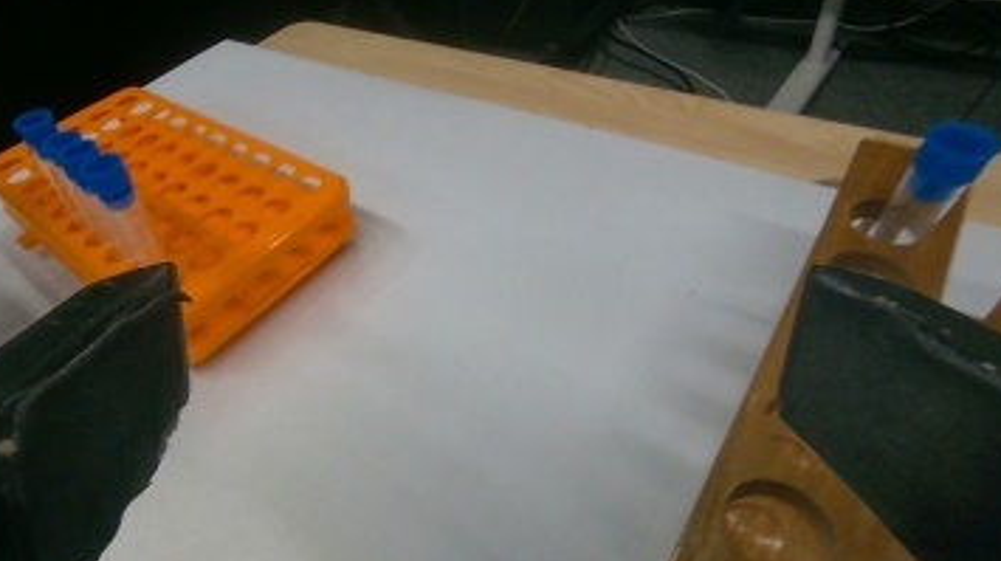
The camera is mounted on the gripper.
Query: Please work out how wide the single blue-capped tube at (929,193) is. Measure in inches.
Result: Roughly 0.6 inches.
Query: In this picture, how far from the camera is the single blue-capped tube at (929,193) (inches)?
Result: Roughly 6.9 inches.
